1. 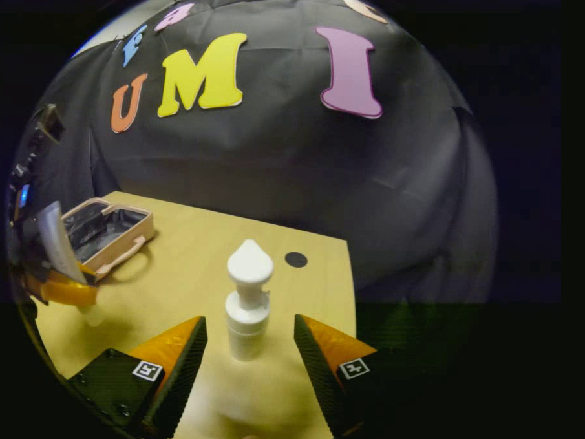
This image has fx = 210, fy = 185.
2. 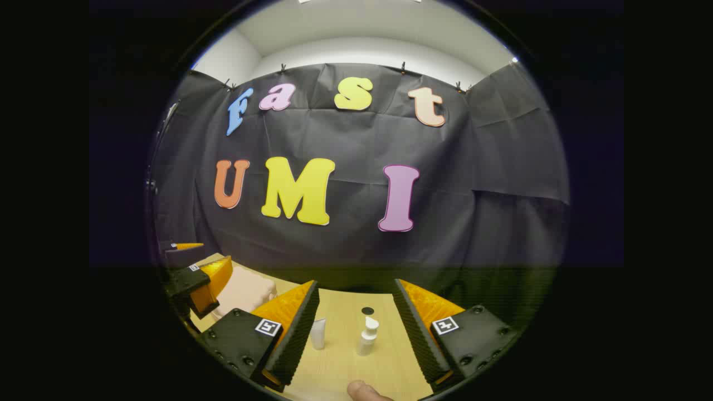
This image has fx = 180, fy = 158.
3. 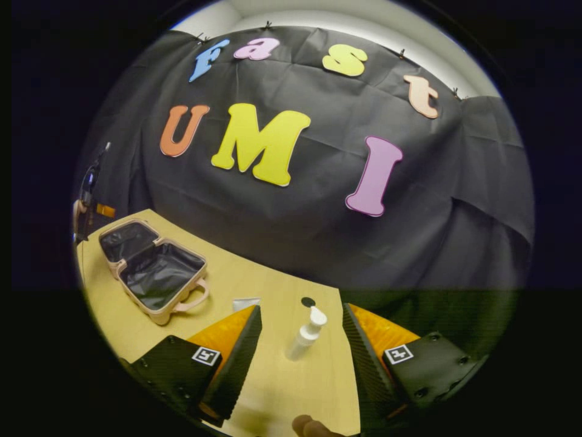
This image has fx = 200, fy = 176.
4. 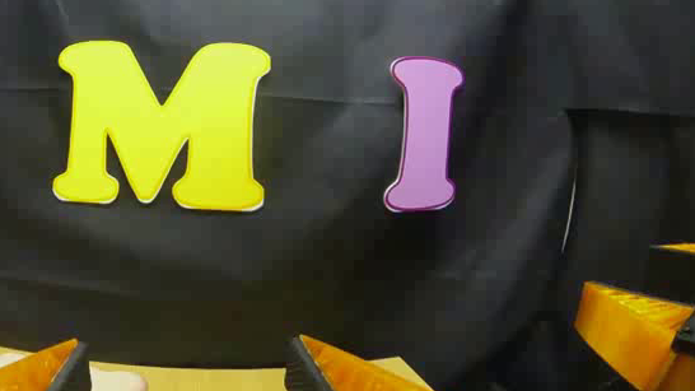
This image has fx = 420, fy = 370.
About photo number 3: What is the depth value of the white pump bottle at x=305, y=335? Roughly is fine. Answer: 34 centimeters.
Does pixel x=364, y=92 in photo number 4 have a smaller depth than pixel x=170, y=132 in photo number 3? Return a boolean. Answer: True
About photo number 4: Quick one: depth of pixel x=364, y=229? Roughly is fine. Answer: 65 centimeters.
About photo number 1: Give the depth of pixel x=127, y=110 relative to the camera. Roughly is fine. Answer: 53 centimeters.
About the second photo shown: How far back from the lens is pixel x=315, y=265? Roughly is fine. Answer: 86 centimeters.
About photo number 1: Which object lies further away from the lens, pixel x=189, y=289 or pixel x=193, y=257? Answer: Pixel x=193, y=257.
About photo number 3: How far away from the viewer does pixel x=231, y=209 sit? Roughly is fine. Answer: 77 centimeters.
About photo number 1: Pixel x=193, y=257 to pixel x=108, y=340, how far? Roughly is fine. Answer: 29 centimeters.
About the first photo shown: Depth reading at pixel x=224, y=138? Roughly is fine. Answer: 58 centimeters.
